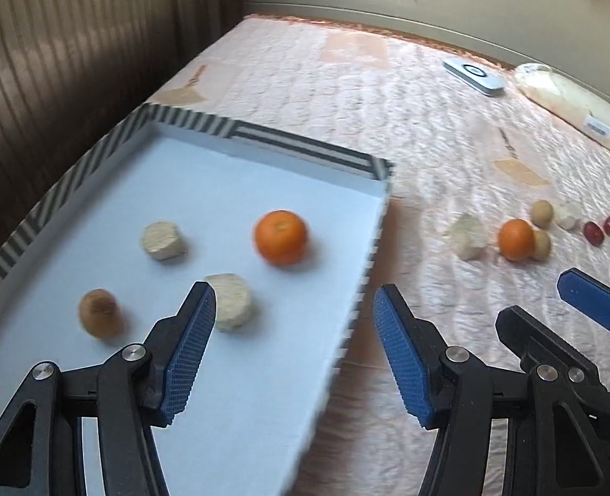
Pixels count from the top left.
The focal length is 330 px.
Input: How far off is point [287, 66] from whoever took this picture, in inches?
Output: Maybe 14.8 inches.
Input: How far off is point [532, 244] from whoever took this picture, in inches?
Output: Maybe 8.1 inches.
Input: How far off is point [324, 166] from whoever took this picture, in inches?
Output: Maybe 9.5 inches.
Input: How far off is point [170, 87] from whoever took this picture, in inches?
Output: Maybe 13.2 inches.
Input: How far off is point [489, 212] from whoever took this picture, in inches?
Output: Maybe 9.9 inches.
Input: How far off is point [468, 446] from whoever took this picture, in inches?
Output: Maybe 2.0 inches.
